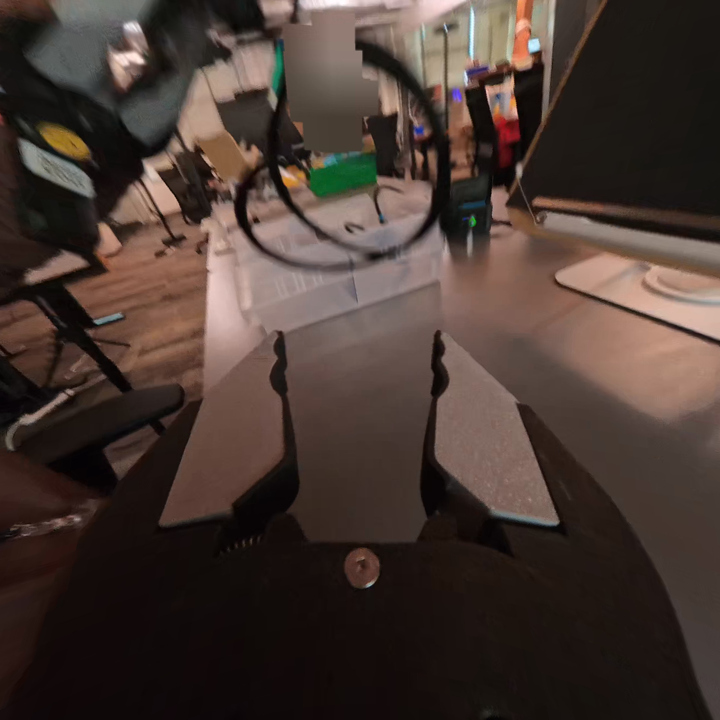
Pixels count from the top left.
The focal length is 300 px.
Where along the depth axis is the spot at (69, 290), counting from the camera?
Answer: approximately 379.0cm
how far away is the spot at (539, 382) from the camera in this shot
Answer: approximately 26.9cm
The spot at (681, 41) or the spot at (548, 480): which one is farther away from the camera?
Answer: the spot at (681, 41)
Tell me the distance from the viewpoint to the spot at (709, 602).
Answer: approximately 14.4cm
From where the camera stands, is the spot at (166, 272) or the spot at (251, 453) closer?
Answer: the spot at (251, 453)
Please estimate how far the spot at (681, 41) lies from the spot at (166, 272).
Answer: approximately 436.8cm
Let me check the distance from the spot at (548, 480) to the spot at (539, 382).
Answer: approximately 23.2cm
